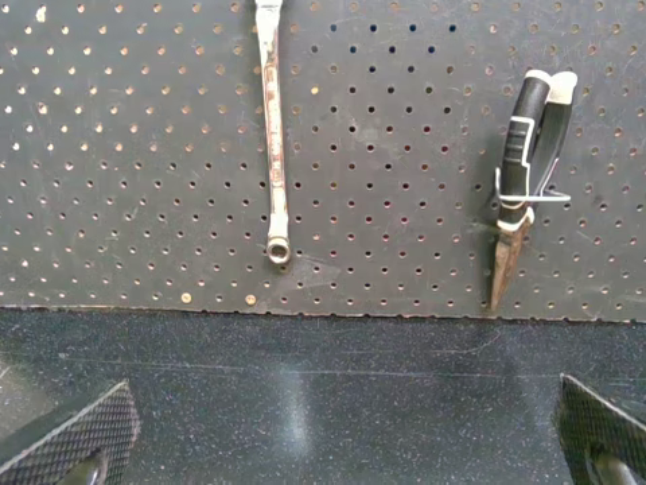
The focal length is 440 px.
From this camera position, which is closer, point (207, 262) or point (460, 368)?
point (460, 368)

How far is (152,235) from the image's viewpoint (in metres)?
0.342

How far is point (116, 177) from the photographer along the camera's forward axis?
329 millimetres

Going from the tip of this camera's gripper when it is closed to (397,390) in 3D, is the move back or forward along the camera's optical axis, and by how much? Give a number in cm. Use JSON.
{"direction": "forward", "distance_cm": 19.1}

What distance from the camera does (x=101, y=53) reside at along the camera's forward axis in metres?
0.302

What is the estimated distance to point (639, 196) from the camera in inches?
12.03

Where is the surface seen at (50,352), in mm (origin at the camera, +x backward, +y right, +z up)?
(-324, -200, -81)

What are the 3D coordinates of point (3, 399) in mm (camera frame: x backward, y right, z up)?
(-287, -208, -102)

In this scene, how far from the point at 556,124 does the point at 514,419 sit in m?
0.189

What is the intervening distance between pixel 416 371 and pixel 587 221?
0.550 ft

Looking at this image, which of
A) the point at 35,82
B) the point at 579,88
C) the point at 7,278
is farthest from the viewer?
the point at 7,278

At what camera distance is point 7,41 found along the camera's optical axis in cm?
30.4

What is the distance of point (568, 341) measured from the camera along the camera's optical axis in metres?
0.322

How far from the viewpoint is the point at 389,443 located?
0.829ft

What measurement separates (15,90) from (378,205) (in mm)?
273

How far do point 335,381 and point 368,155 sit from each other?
0.159m

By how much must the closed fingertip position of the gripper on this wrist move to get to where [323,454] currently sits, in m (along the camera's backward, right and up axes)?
(-0.152, -0.002, -0.085)

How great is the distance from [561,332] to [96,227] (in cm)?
37.1

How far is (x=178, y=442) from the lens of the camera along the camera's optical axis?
257 millimetres

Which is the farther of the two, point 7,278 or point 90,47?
point 7,278

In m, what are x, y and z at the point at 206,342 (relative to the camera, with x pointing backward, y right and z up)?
(-0.331, -0.087, -0.076)

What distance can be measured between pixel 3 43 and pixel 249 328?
0.866 feet

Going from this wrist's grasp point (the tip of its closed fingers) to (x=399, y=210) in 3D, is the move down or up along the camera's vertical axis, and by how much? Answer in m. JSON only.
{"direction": "up", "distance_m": 0.059}

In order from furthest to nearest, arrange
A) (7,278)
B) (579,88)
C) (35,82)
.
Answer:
(7,278) > (35,82) > (579,88)

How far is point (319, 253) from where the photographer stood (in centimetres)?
33.8

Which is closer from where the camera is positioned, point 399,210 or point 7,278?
point 399,210

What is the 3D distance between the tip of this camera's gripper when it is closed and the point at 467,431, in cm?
19.8
